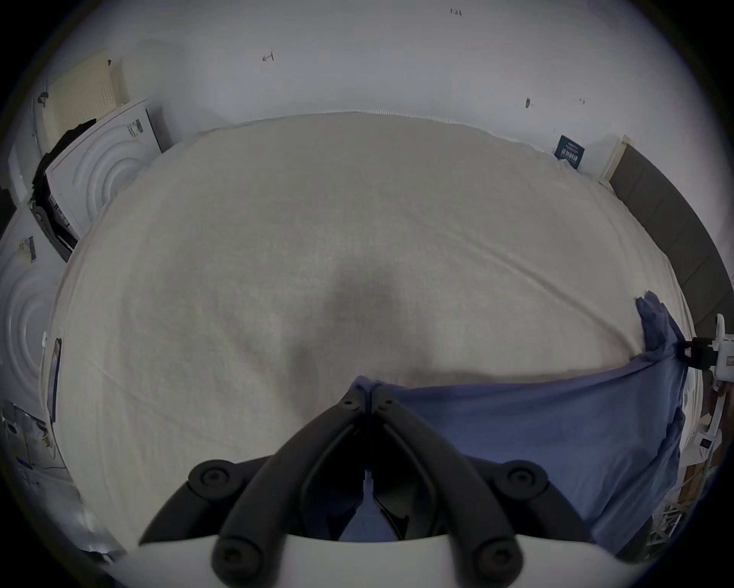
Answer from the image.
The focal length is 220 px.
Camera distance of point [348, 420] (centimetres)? 7.8 centimetres
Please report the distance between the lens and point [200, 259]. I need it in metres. 0.185 metres
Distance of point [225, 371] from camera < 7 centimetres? nope
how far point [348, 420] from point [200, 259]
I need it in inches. 8.6 inches
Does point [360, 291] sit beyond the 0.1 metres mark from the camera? yep
